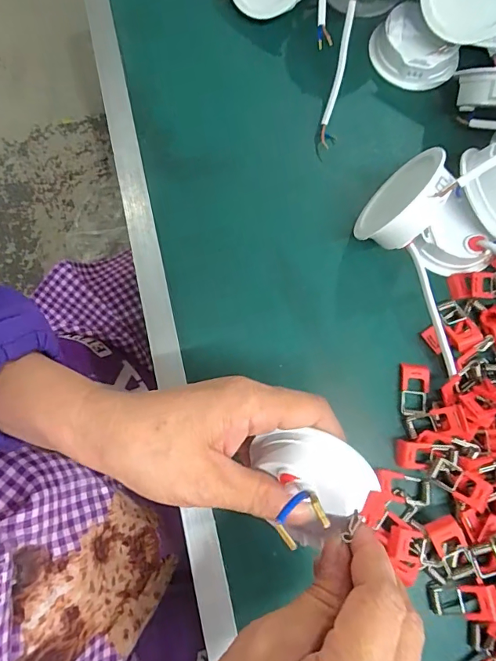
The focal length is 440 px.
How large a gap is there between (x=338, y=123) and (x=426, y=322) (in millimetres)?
169

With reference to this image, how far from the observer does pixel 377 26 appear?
364 millimetres

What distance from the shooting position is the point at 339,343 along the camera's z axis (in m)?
0.31

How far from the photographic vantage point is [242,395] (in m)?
0.21

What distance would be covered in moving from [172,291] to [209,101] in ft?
0.52

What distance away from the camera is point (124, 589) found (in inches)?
11.77

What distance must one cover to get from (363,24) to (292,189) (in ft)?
0.52

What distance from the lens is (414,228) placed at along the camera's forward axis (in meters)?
0.28

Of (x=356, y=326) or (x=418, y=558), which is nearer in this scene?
(x=418, y=558)

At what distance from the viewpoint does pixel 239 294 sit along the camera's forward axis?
31.8 centimetres

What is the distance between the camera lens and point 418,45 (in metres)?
0.34

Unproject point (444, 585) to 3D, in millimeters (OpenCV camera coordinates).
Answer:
(119, 154, 273)

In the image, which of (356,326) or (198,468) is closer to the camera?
(198,468)

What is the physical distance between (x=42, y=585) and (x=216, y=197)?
0.27 meters

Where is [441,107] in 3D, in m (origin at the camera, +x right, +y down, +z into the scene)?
(0.154, -0.178, 0.354)

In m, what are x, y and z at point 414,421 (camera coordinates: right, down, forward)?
(0.111, 0.061, 0.299)

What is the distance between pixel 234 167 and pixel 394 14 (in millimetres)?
173

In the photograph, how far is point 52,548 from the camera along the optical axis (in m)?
0.27

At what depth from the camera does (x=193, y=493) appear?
0.659ft

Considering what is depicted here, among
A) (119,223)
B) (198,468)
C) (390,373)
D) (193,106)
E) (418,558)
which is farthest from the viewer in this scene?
(119,223)

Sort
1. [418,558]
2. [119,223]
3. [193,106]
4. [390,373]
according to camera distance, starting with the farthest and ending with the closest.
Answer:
[119,223]
[193,106]
[390,373]
[418,558]

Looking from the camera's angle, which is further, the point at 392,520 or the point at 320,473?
the point at 392,520

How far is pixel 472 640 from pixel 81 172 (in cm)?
123.5
